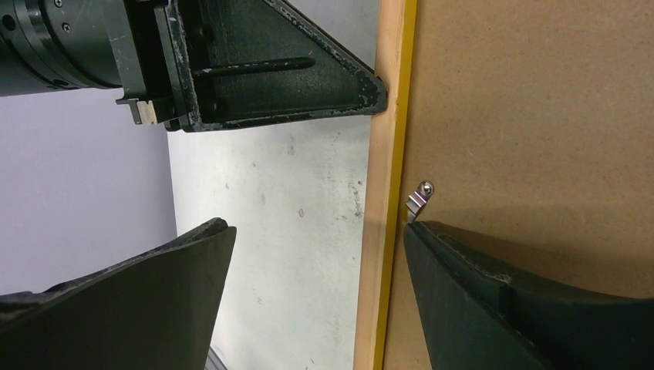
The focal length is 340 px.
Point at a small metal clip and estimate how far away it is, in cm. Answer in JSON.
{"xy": [423, 193], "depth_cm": 14.6}
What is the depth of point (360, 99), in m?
0.14
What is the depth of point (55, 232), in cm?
47.6
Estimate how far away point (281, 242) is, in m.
0.27
